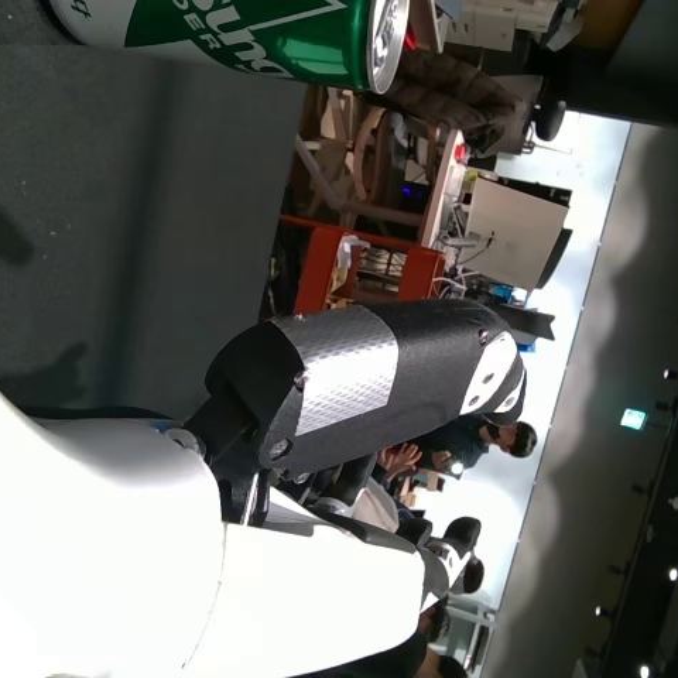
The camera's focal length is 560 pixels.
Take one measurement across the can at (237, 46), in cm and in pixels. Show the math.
Physical size ~ 12.4 cm
Edge pixels: (96, 46), (403, 46)
Apparent size = 403 - 96 = 307 px
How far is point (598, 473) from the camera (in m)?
5.042
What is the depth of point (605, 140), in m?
4.920
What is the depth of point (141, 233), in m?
0.307
